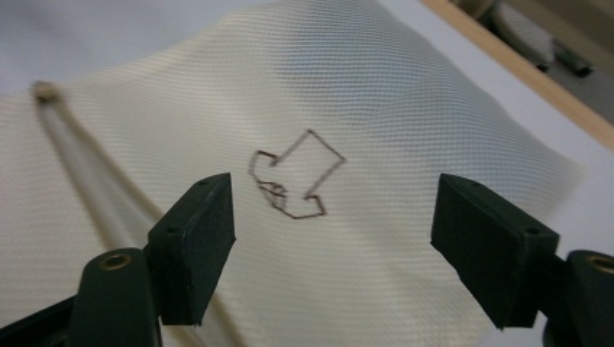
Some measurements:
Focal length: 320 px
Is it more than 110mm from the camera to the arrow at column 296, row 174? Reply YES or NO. YES.
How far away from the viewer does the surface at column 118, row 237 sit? 165mm.
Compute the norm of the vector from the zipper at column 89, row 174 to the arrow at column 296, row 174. 122mm.
